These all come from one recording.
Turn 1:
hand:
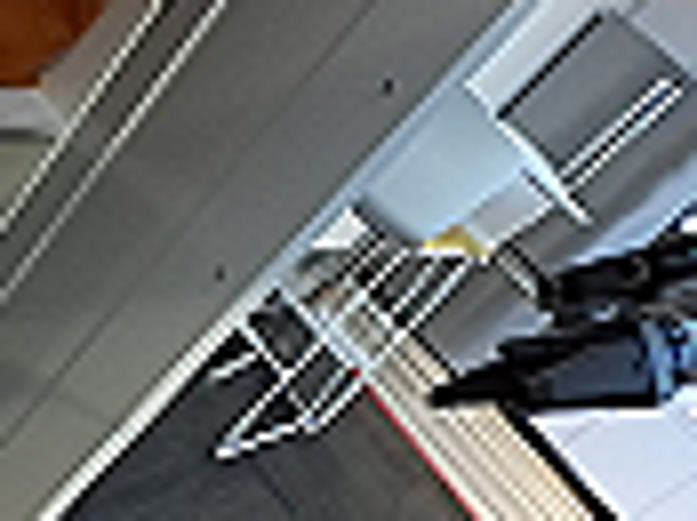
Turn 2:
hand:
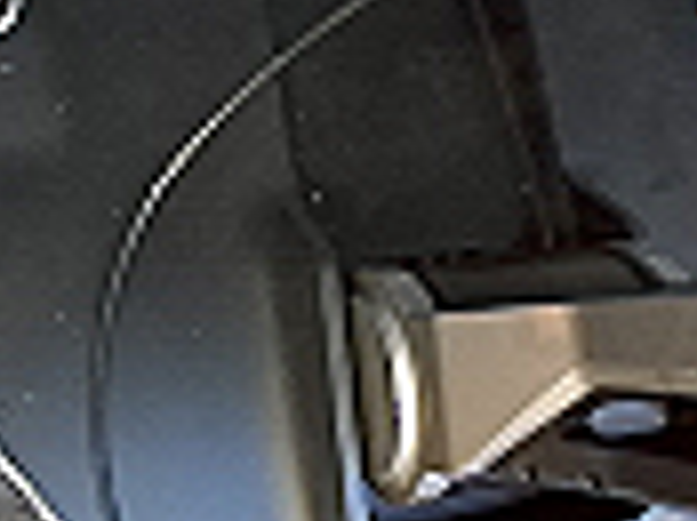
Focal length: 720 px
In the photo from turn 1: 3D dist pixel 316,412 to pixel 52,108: 1.88 m.
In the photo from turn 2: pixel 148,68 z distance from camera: 0.42 m.
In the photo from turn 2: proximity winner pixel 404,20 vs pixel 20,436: Pixel 20,436.
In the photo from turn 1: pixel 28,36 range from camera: 0.70 m.
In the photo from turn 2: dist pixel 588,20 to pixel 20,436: 0.48 m.
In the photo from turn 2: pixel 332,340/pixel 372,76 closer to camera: Pixel 332,340.
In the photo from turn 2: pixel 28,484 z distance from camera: 0.35 m.
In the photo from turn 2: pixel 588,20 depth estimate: 0.56 m.
